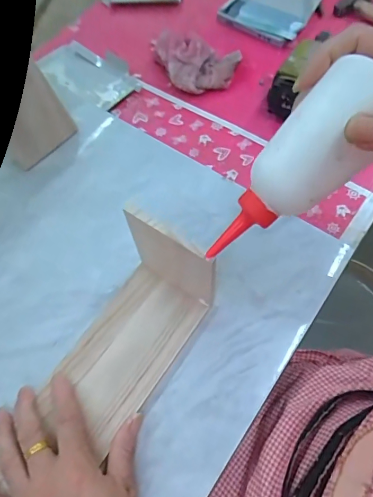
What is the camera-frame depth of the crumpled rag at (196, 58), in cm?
55.0
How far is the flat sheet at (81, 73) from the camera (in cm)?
58.0
